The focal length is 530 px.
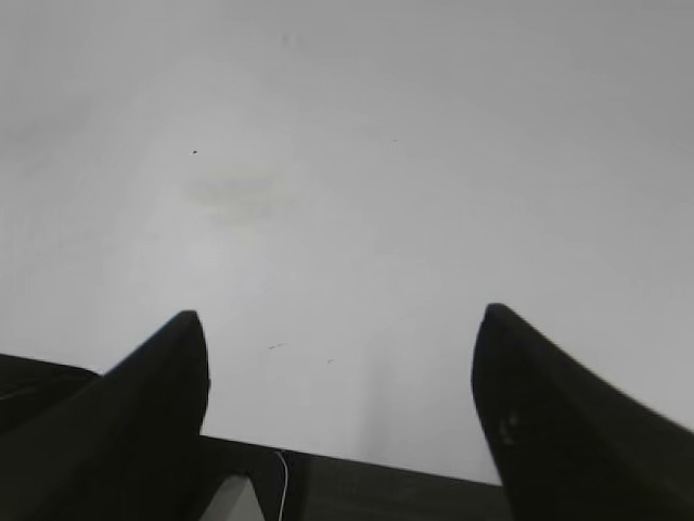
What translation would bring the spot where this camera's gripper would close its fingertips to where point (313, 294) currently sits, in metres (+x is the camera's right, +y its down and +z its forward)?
(-0.020, 0.006, 0.193)

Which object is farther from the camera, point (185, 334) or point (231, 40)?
point (231, 40)

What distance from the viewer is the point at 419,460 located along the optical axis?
11.51 inches

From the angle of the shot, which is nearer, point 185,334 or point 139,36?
point 185,334

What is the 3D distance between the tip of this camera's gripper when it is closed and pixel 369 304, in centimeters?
19.2

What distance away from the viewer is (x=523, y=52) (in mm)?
374

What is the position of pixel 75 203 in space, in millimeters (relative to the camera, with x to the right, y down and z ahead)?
(-169, -23, 331)

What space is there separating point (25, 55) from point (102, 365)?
0.22m

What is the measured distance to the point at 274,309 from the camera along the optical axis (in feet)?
1.02

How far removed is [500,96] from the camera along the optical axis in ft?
1.19

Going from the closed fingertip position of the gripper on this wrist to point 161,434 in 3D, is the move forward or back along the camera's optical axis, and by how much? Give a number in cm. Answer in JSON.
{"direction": "back", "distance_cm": 2.9}

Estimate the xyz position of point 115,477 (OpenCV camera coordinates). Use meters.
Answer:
(-0.032, 0.033, 0.074)

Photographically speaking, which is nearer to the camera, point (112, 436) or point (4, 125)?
point (112, 436)

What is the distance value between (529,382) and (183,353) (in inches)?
2.50

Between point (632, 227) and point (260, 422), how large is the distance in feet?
0.83

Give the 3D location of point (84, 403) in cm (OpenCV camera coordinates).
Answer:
(-4.0, 2.5, 8.1)

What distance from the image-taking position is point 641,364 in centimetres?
30.9

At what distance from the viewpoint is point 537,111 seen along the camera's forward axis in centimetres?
36.0

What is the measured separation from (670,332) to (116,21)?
16.29 inches

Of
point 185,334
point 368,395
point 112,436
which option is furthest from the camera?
point 368,395

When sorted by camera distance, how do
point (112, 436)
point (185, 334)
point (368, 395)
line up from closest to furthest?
1. point (112, 436)
2. point (185, 334)
3. point (368, 395)

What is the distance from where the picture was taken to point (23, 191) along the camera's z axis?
335 mm

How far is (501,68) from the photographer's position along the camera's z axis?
0.37m

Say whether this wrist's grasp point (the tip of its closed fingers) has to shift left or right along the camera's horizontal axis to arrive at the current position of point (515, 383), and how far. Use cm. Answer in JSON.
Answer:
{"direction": "right", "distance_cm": 3.2}

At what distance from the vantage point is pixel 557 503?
0.08 meters

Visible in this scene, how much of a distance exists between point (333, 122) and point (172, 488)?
0.28 metres

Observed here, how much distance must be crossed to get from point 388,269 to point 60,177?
21.4 cm
